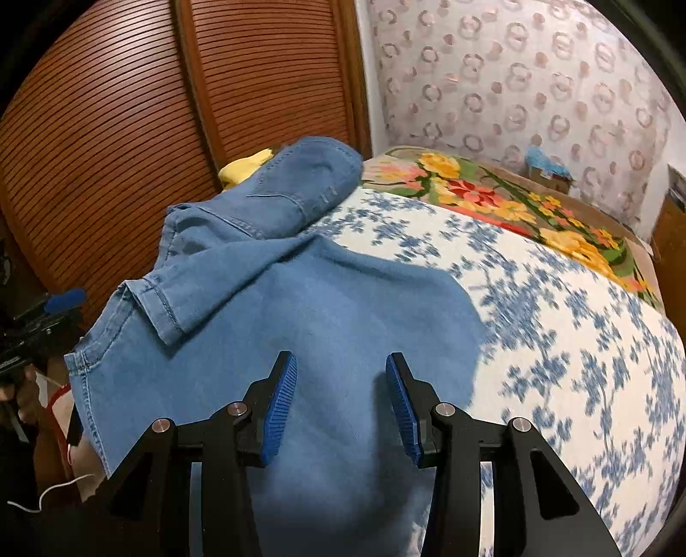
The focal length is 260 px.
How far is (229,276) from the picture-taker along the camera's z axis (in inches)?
6.75

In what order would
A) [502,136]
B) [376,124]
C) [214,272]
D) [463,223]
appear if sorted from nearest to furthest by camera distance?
[214,272] < [463,223] < [502,136] < [376,124]

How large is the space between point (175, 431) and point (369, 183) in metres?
0.979

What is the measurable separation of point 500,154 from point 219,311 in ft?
6.447

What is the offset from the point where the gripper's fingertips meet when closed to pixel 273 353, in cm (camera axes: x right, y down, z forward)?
(-3.7, -0.5, 1.2)

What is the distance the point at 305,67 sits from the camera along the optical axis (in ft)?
2.442

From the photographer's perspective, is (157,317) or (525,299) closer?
(157,317)

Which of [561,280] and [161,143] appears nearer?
[561,280]

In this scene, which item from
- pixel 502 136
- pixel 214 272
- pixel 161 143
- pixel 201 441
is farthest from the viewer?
pixel 502 136

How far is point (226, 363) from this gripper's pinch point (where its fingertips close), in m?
0.069

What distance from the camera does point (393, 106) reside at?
66.02 inches

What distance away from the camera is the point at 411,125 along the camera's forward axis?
1707 mm

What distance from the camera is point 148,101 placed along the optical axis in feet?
1.466

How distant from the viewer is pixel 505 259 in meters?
0.233

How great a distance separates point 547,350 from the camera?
16.6cm

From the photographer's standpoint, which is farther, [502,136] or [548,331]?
[502,136]

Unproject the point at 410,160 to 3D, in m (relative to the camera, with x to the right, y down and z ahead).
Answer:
(0.319, -0.605, 1.079)

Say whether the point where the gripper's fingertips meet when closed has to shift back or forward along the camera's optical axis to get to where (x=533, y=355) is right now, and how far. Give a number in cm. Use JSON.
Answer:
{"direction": "forward", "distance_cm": 3.7}

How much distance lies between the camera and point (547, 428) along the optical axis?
0.126 metres

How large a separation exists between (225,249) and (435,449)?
0.568ft

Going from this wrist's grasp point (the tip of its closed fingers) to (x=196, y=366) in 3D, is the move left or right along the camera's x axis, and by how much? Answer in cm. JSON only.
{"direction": "left", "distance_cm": 8.9}

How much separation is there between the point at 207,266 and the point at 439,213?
25.4cm

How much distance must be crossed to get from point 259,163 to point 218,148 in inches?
6.37

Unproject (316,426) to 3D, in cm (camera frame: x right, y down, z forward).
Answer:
(-1.1, 5.9, 11.2)

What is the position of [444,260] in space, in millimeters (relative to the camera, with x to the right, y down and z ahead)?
(99, -33, 240)

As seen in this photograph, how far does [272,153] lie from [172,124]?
1.102 ft

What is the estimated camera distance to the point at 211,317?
16.8 cm
